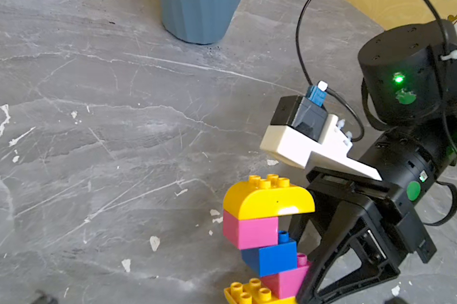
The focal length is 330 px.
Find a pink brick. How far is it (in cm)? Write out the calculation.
Position in the image: (249, 233)
Edge pixels: (223, 229), (277, 235)
Size in pixels = √((277 − 223)² + (235 − 229)²) = 54 px
True size ≈ 3.7 cm
Depth = focal length × true size ÷ size in pixels = 330 × 3.7 ÷ 54 = 22.6 cm
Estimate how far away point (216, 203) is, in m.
0.34
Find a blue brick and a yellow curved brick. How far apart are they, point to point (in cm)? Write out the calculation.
Blue brick: at (272, 259), depth ≈ 23.1 cm
Yellow curved brick: at (255, 198), depth ≈ 21.6 cm
Offset in the image plane ≈ 4.5 cm
Depth offset = 23.1 − 21.6 = 1.5 cm
Total distance = √(offset in the image plane² + depth offset²) = √(4.5² + 1.5²) = 4.7 cm
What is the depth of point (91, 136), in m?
0.36
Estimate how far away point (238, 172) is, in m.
0.38
